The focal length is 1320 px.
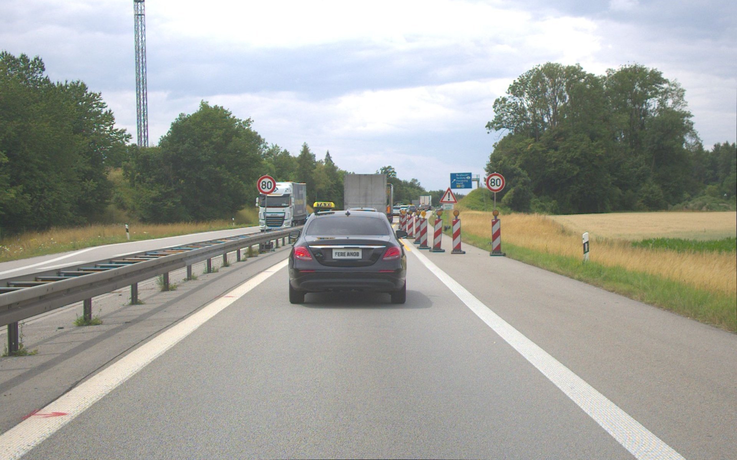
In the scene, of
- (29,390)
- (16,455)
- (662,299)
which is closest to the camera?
(16,455)

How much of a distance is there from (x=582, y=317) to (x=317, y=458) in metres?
10.7

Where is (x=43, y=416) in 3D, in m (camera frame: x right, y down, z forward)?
(-2.29, 1.34, 9.31)

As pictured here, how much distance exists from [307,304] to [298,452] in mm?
11908

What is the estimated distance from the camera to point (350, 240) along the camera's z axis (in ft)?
62.2

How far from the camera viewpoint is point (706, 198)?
1733cm

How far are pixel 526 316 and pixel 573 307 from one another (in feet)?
5.54

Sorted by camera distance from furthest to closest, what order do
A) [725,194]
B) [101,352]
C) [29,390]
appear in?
[725,194]
[101,352]
[29,390]

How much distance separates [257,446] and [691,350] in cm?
693

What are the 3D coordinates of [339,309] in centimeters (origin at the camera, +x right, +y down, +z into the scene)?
(-39, 122, 1921)

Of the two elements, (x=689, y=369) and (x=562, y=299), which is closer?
(x=689, y=369)

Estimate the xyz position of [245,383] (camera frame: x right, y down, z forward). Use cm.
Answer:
(-102, 133, 1113)

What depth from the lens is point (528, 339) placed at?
15.0m

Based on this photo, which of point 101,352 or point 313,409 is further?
point 101,352

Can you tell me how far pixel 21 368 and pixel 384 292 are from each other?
752 cm

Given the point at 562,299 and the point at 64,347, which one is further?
the point at 562,299

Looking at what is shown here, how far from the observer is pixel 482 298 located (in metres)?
21.3

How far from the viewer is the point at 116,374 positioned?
1165cm

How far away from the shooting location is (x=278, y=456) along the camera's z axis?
7.90 meters

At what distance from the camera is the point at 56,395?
10.4 m

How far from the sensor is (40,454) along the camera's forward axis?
790cm

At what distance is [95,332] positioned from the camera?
16.1m

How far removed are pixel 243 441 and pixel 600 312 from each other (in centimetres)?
1111
